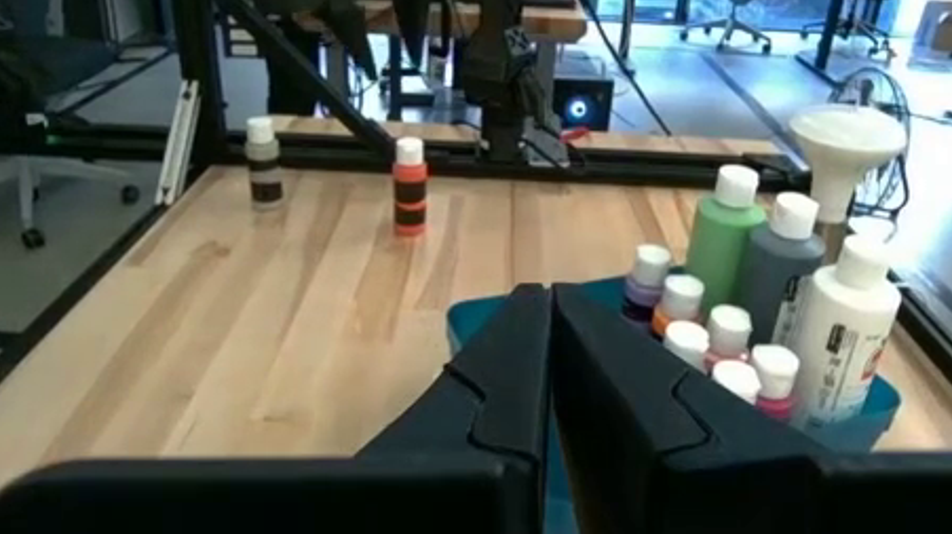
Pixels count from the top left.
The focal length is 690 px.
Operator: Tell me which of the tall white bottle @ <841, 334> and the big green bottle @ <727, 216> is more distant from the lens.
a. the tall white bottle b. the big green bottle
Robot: b
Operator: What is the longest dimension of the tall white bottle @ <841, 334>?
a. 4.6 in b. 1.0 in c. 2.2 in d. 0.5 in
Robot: a
